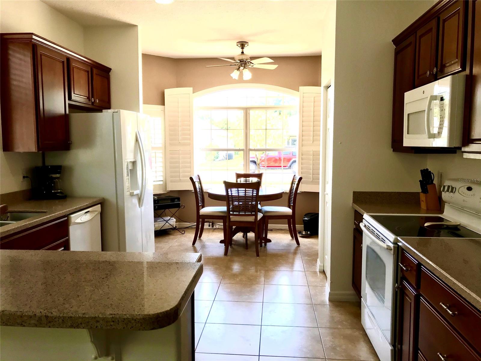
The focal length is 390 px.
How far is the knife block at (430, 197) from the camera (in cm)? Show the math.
Edges: (433, 183), (433, 211)
Real size ≈ 22.7 cm
Size in the image = 211 - 183 = 28 px
Depth = focal length * real size / size in the image = 390 * 22.7 / 28 = 316.2 cm
